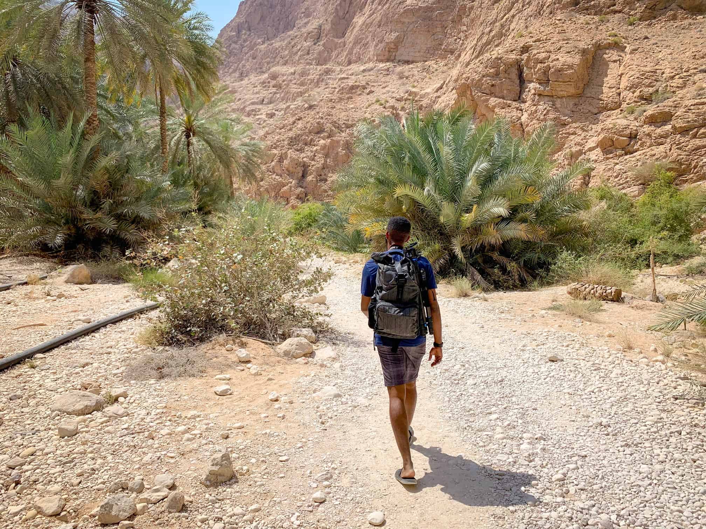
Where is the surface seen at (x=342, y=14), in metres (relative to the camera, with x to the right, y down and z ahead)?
(-1.16, -28.17, 51.88)

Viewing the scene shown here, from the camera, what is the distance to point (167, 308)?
5.33 m

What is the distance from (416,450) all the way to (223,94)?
21.9 metres

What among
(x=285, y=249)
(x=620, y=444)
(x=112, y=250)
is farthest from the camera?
(x=112, y=250)

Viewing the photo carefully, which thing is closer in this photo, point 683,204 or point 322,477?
point 322,477

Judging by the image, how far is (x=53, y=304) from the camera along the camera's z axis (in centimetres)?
659

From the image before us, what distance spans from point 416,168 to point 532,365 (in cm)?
650

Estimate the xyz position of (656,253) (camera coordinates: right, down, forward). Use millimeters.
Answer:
(7099, -266, 10781)

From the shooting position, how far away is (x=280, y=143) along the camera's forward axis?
36.6 metres

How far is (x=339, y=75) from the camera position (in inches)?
1725

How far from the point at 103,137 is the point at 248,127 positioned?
11471 mm

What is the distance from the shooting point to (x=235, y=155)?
2050cm

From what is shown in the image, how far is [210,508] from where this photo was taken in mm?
2502

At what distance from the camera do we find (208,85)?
54.0 ft

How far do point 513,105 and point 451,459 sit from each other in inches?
966

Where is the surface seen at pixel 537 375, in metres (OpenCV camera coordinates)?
(1.77, 1.07, 4.43)

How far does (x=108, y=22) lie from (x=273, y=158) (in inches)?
1011

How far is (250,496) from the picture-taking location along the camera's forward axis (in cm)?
262

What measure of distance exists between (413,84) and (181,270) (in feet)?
122

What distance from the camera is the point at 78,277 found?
8.30 metres

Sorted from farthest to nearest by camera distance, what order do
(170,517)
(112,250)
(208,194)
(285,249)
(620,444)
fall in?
(208,194), (112,250), (285,249), (620,444), (170,517)

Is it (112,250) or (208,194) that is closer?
(112,250)

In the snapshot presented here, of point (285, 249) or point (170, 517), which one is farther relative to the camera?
point (285, 249)
